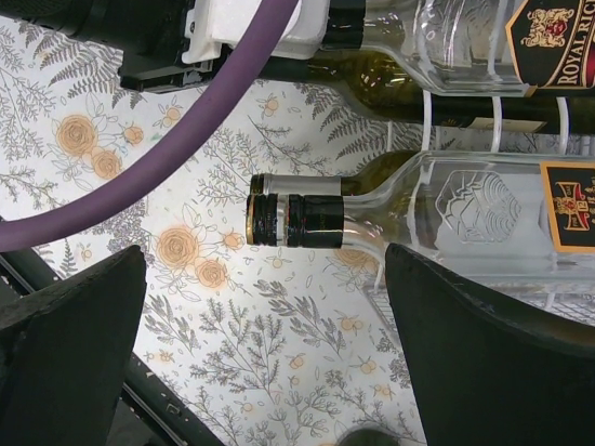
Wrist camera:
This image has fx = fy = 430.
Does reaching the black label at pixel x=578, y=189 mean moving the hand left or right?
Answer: Horizontally, the black label at pixel x=578, y=189 is offset from the gripper to the right.
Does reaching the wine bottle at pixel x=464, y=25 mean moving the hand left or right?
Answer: Horizontally, the wine bottle at pixel x=464, y=25 is offset from the gripper to the right.
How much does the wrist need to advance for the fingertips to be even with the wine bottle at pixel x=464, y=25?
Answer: Along the gripper's pointing direction, the wine bottle at pixel x=464, y=25 lies ahead of the fingertips by 104 millimetres.
